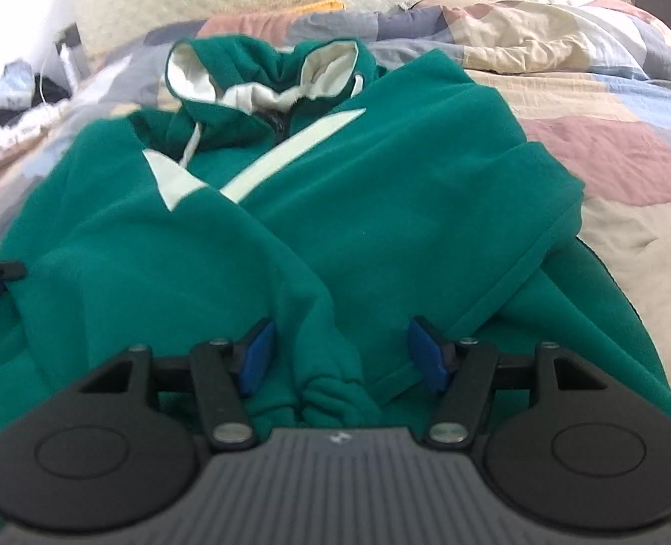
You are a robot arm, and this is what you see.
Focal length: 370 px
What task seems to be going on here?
Probably folding or arranging clothing
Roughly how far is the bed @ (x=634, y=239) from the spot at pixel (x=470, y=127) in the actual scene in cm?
15.5 centimetres
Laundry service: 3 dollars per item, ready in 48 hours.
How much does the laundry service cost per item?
3 dollars
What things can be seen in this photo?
A green garment with white trim, a patchwork bedspread, a black gripper with blue pads, and some blurry items in the top left corner.
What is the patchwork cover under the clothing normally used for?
It is used to cover a bed and keep people warm.
